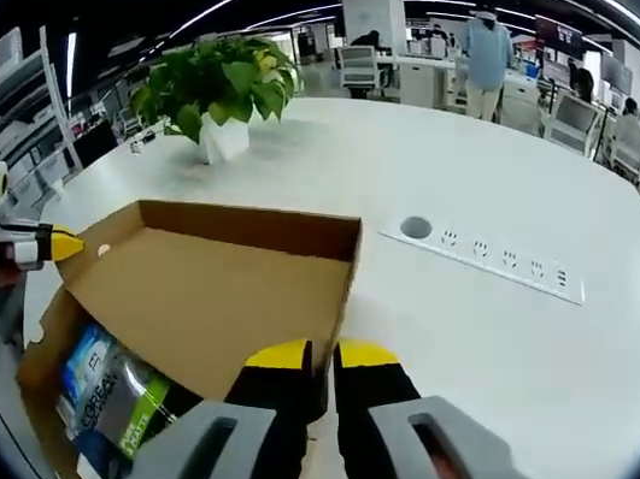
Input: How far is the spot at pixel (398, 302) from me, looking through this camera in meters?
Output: 0.233m.
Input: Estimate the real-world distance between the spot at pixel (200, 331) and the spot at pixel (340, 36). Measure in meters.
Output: 5.949m.
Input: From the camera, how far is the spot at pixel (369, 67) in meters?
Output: 2.418m.
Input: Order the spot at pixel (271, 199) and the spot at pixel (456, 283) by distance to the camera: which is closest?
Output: The spot at pixel (456, 283).
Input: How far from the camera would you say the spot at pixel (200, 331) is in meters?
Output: 0.155m.
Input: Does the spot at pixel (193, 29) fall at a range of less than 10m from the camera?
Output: Yes.
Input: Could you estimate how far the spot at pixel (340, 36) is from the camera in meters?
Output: 4.137m.
